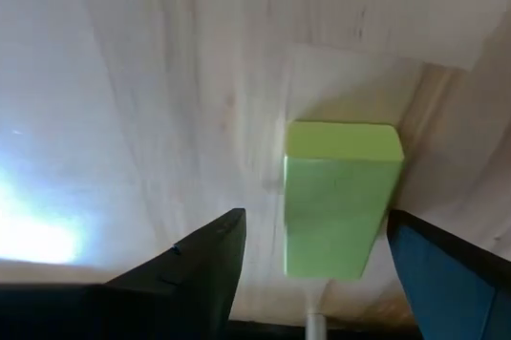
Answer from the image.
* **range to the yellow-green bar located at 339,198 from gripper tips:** 0.029 m
